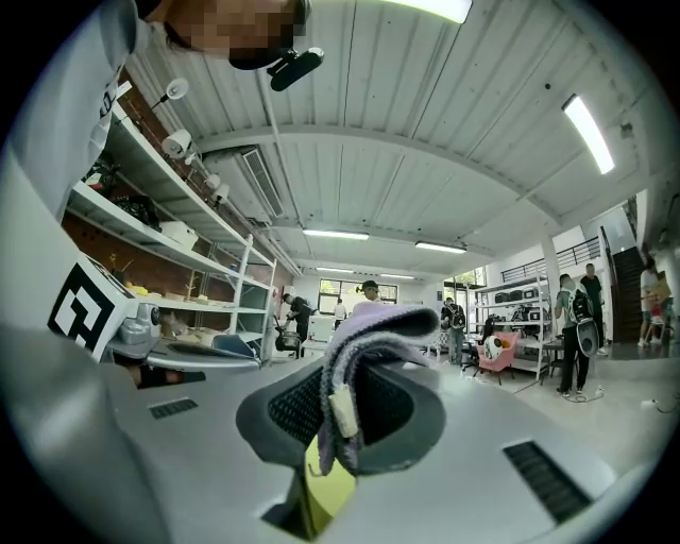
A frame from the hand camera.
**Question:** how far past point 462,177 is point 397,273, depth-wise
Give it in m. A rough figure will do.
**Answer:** In this image, point 397,273 is behind point 462,177 by roughly 3.7 metres.

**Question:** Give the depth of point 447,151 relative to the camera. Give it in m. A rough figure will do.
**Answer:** Looking through the camera, point 447,151 is about 1.4 metres away.

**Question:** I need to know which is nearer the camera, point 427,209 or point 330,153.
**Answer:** Looking at point 427,209 and point 330,153, the camera sits closer to point 330,153.

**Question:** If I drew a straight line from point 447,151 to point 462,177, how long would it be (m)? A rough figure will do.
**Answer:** A string stretched from point 447,151 to point 462,177 would measure 0.6 metres.

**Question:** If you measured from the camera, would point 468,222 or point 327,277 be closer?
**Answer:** Of point 468,222 and point 327,277, the camera is closer to point 468,222.

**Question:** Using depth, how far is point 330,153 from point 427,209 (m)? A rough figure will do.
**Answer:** Going straight from point 330,153 to point 427,209 covers 1.9 metres.

